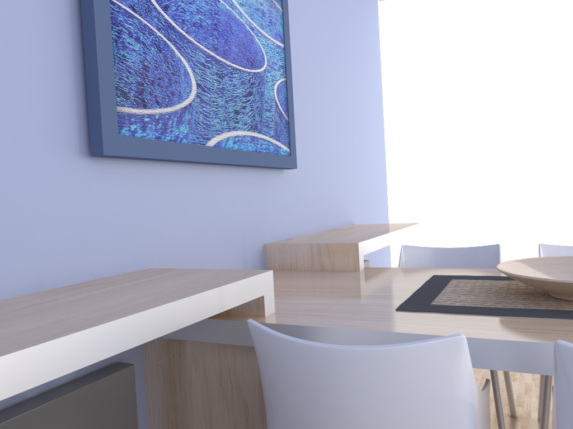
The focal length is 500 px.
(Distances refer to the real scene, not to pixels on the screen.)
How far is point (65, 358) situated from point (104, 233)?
0.72 metres

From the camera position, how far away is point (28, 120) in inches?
49.6

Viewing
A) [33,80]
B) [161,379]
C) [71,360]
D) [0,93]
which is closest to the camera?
[71,360]

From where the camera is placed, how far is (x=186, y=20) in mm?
1742

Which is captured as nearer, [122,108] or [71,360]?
[71,360]

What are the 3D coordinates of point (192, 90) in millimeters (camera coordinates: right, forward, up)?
(-333, 1763, 440)

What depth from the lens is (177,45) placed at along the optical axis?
5.56 feet

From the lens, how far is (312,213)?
2826 mm

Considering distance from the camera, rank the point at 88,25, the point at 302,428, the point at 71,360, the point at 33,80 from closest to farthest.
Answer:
the point at 71,360 < the point at 302,428 < the point at 33,80 < the point at 88,25

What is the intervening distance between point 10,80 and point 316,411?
1059 mm

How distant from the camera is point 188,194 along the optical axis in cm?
183

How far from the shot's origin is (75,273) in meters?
1.37

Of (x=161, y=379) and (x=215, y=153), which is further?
(x=215, y=153)

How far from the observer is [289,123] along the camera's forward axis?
2.44 metres

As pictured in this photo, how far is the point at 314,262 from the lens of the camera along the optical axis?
220 centimetres

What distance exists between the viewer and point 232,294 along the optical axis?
1236mm

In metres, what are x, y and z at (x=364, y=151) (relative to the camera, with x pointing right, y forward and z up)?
(0.59, 3.73, 0.48)

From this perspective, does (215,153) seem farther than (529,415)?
No

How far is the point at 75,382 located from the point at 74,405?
0.07 metres

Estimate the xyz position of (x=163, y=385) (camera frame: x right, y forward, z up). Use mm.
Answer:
(-387, 1558, -538)

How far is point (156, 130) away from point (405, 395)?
1.11m

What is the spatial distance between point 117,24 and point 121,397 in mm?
1075

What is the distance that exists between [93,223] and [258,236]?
3.10ft
